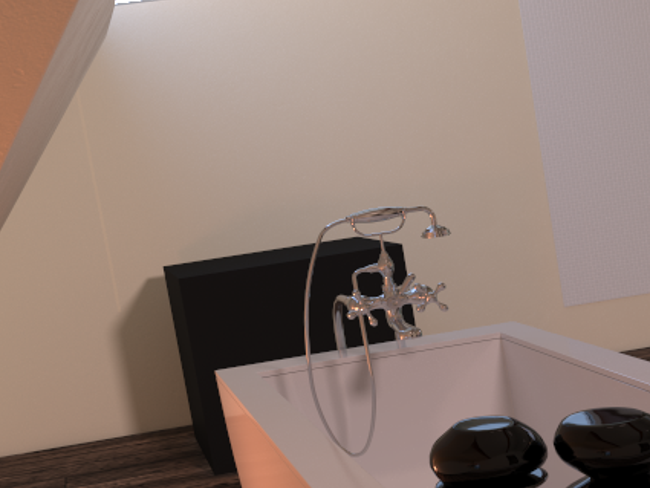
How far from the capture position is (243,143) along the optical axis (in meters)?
6.19

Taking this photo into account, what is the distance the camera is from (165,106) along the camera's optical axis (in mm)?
6115

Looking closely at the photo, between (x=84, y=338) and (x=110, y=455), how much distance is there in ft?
1.97

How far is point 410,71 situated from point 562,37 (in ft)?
2.45

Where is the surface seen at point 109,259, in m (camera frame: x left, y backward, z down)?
(0.97, -6.09, 0.07)

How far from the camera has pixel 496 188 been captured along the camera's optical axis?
21.1 ft

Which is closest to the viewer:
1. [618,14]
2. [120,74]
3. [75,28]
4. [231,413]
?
[75,28]

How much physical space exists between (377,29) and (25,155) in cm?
389

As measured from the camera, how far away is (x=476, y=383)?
338 centimetres

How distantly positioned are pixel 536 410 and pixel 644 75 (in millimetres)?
3677

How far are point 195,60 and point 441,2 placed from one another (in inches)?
46.3

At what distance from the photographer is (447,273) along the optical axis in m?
6.40

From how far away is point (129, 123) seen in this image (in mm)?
6089

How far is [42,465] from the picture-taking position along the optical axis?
575 cm

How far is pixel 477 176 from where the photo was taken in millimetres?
6402

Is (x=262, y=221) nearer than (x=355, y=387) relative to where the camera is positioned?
No

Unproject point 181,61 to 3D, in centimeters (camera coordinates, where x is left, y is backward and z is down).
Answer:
(65, -612, -82)

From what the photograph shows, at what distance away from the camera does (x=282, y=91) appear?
622 cm

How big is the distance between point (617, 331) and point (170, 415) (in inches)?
85.9

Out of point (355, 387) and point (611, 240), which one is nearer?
point (355, 387)

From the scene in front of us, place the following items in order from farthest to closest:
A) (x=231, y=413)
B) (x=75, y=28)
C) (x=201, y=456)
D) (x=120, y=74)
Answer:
(x=120, y=74), (x=201, y=456), (x=231, y=413), (x=75, y=28)

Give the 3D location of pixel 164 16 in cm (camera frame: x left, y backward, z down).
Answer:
(72, -611, -102)

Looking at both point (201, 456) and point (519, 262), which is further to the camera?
point (519, 262)
